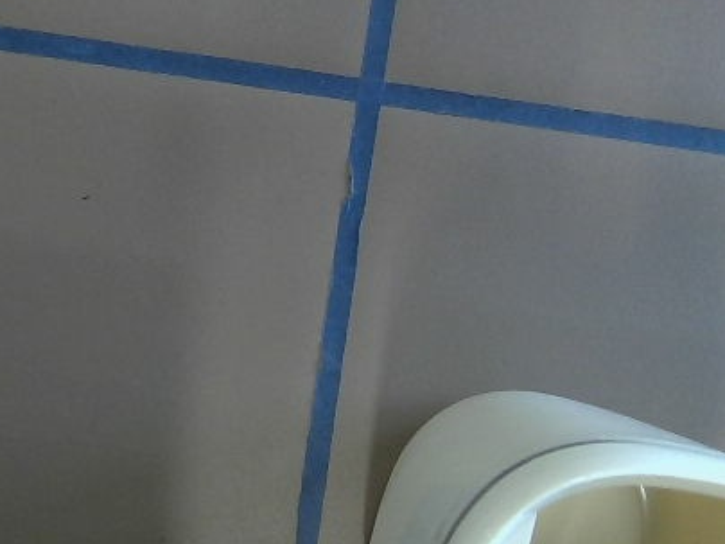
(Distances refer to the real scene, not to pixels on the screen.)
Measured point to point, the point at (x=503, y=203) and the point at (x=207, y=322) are 0.132 metres apart.
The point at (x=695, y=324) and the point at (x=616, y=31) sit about 0.126 metres from each other.
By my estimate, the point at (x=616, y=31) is 0.353 metres from the camera.
